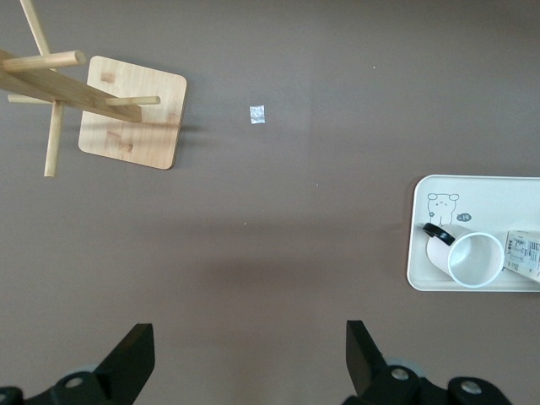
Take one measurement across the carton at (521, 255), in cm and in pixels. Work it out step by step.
Actual span: about 7.9 cm
Edges: (521, 231), (521, 275)
Span in pixels = 275 - 231 = 44 px
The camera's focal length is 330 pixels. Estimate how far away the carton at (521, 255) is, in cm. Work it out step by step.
Distance from the camera = focal length * actual span / span in pixels = 330 * 7.9 / 44 = 59.2 cm
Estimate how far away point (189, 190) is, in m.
0.58
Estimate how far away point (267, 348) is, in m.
0.63
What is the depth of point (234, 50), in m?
0.55
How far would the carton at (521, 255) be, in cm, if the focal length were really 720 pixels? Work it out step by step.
Distance from the camera = focal length * actual span / span in pixels = 720 * 7.9 / 44 = 129.3 cm
